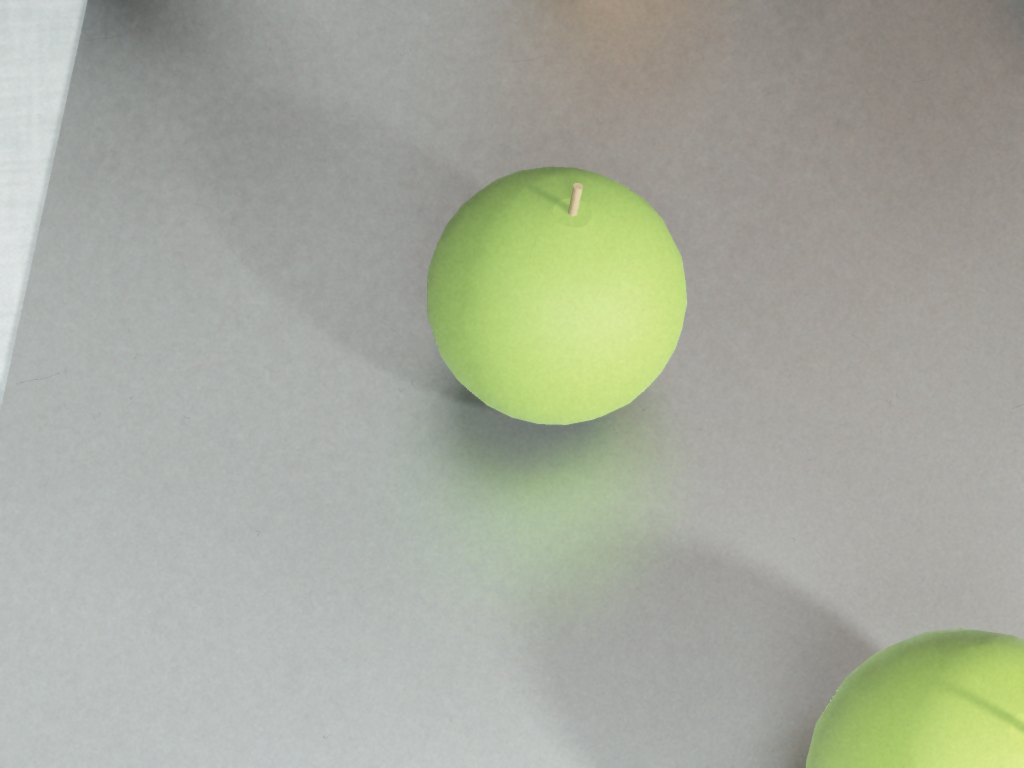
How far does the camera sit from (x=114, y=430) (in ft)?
1.306

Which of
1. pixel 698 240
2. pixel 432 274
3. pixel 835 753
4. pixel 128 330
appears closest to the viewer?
pixel 835 753

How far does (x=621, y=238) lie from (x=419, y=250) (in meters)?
0.100

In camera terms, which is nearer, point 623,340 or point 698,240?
point 623,340

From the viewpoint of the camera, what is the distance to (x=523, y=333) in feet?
1.202

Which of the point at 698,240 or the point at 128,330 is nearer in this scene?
the point at 128,330

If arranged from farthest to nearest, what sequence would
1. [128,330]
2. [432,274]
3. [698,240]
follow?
1. [698,240]
2. [128,330]
3. [432,274]

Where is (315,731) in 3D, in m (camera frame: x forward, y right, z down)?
(0.351, -0.050, 0.088)

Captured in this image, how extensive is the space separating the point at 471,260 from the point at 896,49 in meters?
0.252

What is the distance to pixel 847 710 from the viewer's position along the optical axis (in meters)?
0.315

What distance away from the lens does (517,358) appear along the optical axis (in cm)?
37.0

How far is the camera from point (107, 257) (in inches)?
17.17

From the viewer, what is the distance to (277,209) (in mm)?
456

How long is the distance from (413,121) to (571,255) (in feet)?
0.474

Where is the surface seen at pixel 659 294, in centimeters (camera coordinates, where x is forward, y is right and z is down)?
(37.5, 4.0, -2.4)

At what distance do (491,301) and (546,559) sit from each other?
75mm

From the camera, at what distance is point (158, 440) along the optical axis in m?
0.398

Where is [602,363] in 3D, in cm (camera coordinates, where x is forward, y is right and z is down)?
(37.1, 2.4, -0.6)

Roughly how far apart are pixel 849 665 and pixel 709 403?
0.092 metres

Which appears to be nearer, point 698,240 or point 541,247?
point 541,247

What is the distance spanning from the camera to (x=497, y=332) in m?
0.369

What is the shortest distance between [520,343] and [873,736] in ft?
0.439

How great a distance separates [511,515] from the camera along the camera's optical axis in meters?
0.395
